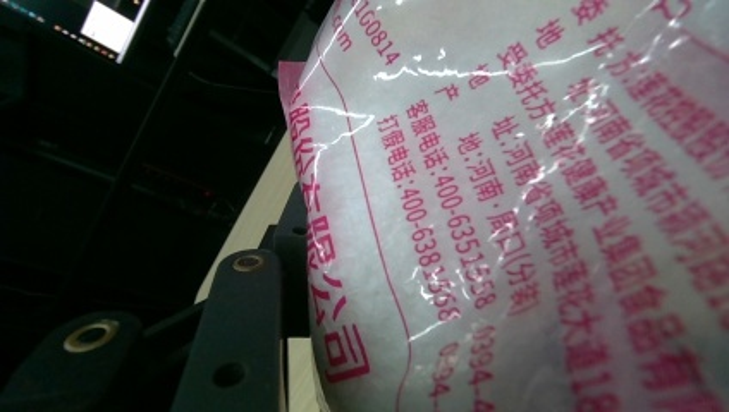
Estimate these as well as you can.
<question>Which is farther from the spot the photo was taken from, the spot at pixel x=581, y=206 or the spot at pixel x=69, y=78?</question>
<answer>the spot at pixel x=69, y=78</answer>
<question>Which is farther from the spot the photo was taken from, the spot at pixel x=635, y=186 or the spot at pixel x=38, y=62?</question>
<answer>the spot at pixel x=38, y=62</answer>
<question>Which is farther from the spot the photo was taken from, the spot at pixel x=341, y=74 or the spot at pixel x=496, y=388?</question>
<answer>the spot at pixel x=341, y=74</answer>
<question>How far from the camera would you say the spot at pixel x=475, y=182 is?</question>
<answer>7.5 cm</answer>
